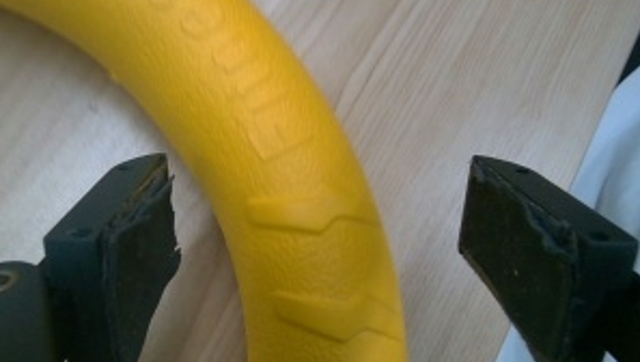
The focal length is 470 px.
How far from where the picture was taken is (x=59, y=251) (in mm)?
68

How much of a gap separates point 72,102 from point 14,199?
34 mm

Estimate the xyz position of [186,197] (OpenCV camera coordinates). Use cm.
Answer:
(-4.1, 0.5, 14.2)

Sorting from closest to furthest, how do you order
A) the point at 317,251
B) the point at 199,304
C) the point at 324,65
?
the point at 317,251 → the point at 199,304 → the point at 324,65

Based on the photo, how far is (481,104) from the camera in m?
0.18

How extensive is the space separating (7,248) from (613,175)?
0.28m

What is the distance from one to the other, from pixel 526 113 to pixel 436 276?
0.07 m

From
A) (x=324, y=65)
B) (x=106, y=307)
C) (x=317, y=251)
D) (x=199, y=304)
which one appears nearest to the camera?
(x=106, y=307)

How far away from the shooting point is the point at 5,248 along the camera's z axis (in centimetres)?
12.7

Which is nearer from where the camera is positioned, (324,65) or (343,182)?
(343,182)

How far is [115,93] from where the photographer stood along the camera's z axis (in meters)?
0.14

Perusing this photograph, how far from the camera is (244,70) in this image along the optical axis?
0.11m

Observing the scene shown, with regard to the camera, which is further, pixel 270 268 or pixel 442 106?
pixel 442 106

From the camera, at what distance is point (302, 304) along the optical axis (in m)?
0.11

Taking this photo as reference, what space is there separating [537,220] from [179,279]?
0.323 ft

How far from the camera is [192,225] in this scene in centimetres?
14.1

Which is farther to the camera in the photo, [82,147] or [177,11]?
[82,147]

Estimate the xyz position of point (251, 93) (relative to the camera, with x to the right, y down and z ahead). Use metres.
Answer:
(-0.016, -0.021, 0.110)

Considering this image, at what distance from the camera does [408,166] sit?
6.48 inches

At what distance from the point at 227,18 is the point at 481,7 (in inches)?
4.51

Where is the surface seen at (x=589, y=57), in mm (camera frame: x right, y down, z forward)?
(107, -49, 194)

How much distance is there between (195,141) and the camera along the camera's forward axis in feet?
0.37

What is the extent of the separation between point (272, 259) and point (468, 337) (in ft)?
0.28
